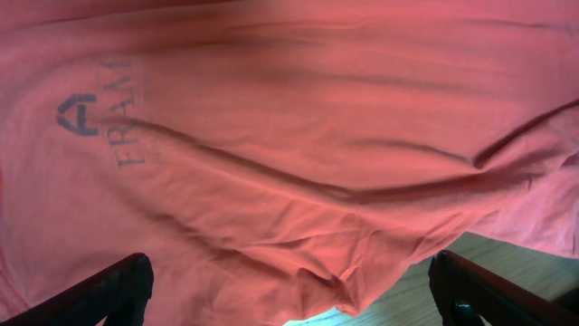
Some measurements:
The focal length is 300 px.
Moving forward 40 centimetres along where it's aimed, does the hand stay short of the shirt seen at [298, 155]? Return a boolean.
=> false
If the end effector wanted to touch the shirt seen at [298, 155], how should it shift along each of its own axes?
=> right: 0.7 centimetres, down: 4.5 centimetres and forward: 18.6 centimetres
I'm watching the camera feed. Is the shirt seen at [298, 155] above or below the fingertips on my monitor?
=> above
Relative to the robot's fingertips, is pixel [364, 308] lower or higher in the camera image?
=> lower
